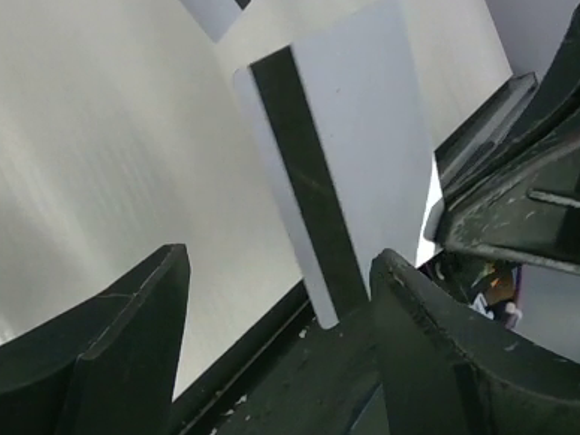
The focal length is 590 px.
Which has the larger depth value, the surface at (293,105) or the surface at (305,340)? surface at (305,340)
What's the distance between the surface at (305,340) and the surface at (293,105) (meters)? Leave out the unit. 0.197
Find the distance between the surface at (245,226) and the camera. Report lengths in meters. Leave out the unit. 0.305
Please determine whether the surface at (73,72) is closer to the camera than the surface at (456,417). Nope
